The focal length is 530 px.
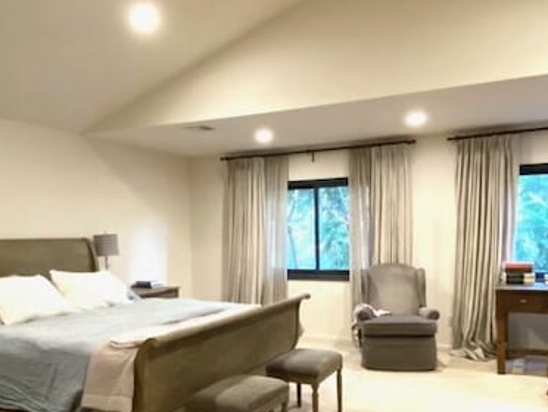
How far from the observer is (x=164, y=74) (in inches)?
195

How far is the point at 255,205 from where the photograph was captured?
6.56 metres

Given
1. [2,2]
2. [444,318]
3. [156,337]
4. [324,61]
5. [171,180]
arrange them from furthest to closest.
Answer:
[171,180], [444,318], [324,61], [2,2], [156,337]

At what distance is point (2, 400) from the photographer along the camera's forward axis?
117 inches

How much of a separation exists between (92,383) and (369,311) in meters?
3.15

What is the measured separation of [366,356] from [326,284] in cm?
142

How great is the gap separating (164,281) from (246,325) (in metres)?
3.29

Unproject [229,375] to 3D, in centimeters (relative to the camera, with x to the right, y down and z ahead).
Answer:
(-29, 110, 335)

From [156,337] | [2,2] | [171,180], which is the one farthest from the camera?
[171,180]

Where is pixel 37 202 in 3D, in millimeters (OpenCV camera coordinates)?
(-2210, -27, 4972)

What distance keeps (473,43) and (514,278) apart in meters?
2.27

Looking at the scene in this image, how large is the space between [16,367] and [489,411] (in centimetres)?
316

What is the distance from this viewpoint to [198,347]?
3040 millimetres

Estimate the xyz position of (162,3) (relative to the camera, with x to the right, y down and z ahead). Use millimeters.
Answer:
(-829, -1502, 4045)

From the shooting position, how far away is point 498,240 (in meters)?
5.28

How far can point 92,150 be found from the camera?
5.65 m

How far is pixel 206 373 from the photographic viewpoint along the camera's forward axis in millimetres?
3132

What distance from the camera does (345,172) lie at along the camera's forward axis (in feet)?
20.4

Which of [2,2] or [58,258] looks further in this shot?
[58,258]

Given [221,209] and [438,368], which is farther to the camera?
[221,209]

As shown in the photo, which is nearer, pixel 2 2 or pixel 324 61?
pixel 2 2

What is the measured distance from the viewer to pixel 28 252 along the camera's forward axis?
183 inches

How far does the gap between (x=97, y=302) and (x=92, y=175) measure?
173cm
